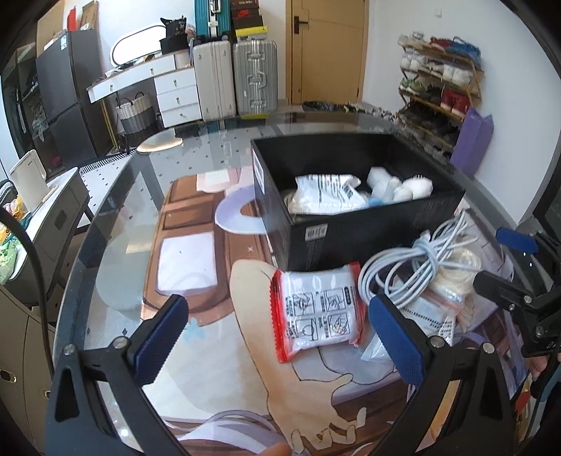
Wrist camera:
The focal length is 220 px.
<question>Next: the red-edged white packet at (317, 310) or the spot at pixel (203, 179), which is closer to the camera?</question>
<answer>The red-edged white packet at (317, 310)</answer>
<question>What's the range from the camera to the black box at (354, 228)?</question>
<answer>12.7 centimetres</answer>
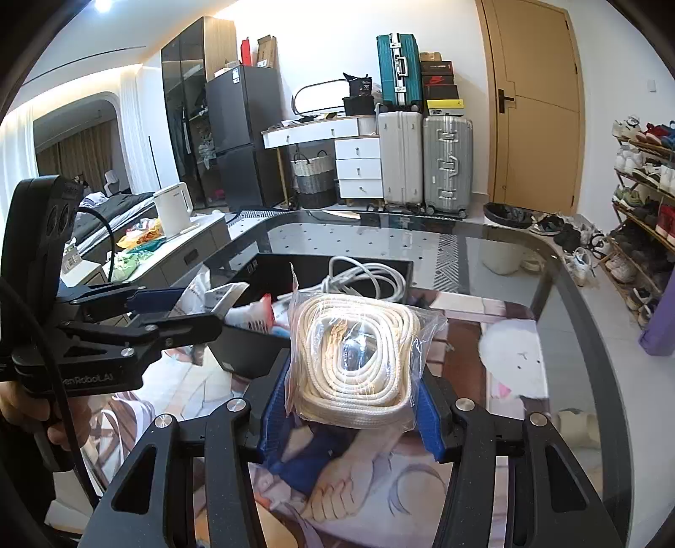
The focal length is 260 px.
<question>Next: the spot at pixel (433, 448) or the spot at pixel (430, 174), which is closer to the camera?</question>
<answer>The spot at pixel (433, 448)</answer>
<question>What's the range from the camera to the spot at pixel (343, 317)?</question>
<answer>12.2 centimetres</answer>
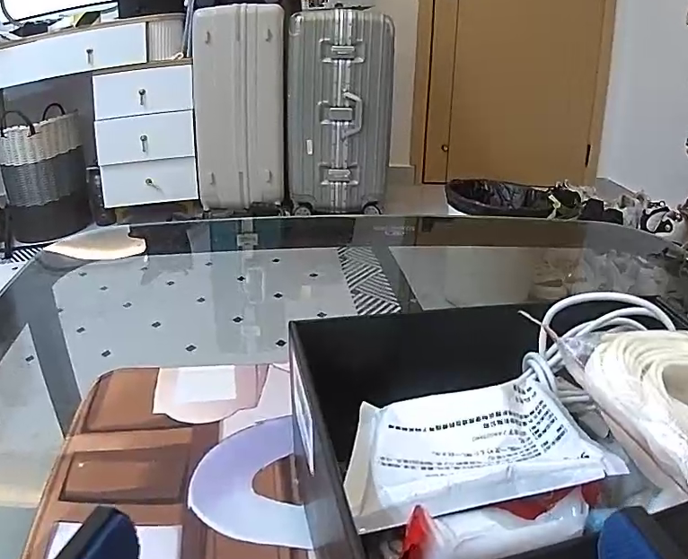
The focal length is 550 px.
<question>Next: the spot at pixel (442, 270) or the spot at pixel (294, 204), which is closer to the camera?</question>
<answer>The spot at pixel (442, 270)</answer>
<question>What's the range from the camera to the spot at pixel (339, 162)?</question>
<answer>182.6 centimetres</answer>
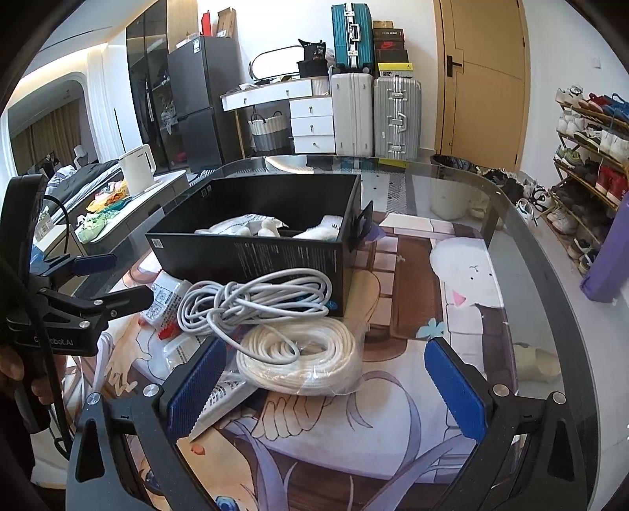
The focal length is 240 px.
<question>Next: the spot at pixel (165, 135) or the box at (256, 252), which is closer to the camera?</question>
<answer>The box at (256, 252)</answer>
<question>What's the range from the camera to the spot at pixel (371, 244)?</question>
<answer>25.8 centimetres</answer>
